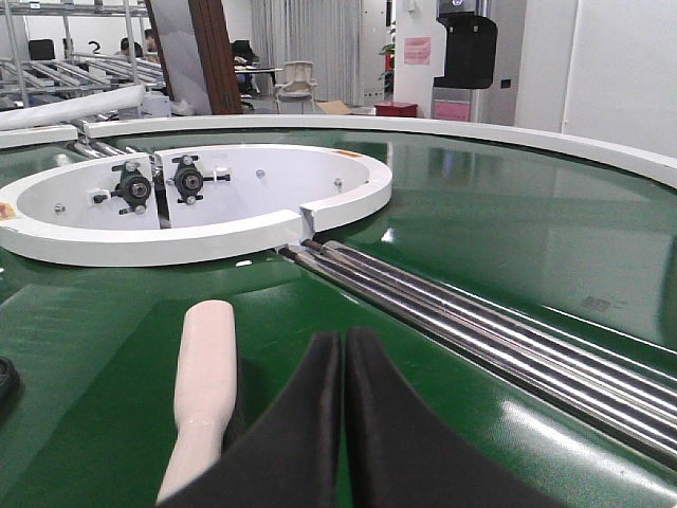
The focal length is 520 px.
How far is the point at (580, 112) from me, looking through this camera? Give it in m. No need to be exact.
3.31 m or so.

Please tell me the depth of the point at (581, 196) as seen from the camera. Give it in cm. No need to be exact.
The depth is 90 cm.

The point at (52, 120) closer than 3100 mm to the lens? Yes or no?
Yes

